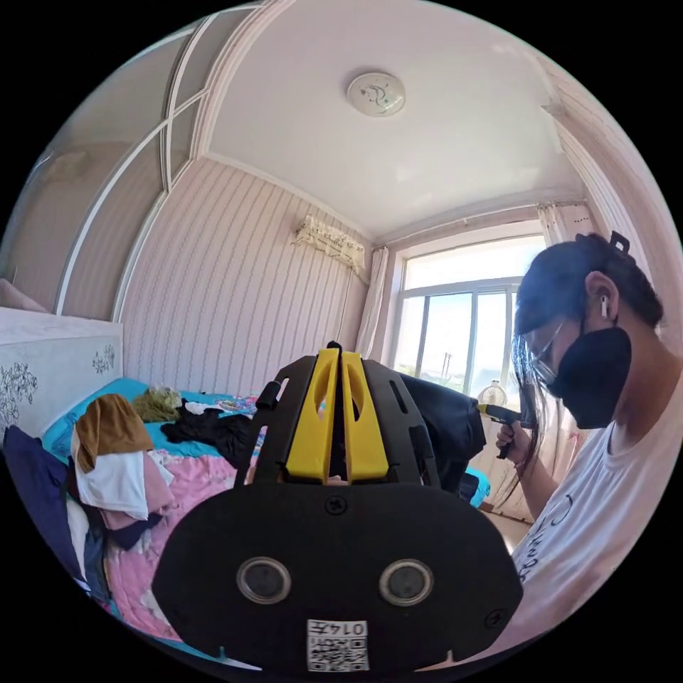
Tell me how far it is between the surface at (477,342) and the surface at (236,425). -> 8.3 feet
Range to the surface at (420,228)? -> 8.4 feet
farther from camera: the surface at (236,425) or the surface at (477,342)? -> the surface at (477,342)
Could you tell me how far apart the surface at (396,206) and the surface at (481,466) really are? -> 11.0 feet
